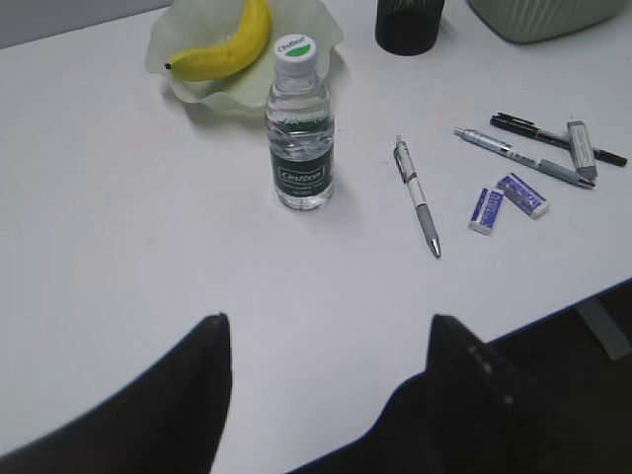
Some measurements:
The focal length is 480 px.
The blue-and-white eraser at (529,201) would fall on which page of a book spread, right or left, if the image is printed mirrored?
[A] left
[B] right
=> A
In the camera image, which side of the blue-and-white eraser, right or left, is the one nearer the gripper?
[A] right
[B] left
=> B
